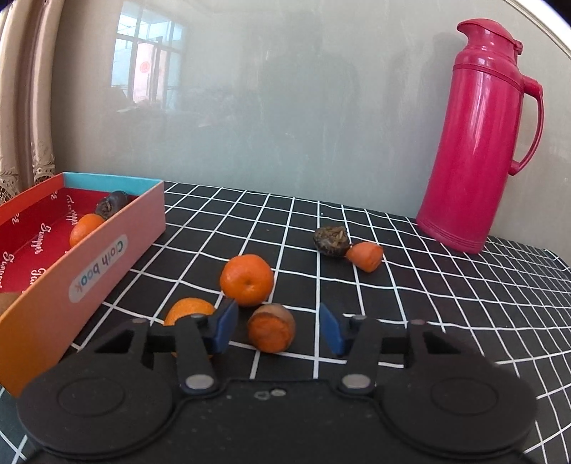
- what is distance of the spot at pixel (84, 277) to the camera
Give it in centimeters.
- Approx. 14.6 centimeters
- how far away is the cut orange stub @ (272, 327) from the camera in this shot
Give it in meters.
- Approx. 0.157 meters
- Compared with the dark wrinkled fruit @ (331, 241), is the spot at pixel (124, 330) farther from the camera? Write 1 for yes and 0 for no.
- 0
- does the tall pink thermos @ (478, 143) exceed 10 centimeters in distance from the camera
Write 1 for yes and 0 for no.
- 1
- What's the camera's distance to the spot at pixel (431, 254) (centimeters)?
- Approx. 32.2 centimeters
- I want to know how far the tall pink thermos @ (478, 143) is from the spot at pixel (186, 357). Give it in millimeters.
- Approx. 419 millimeters
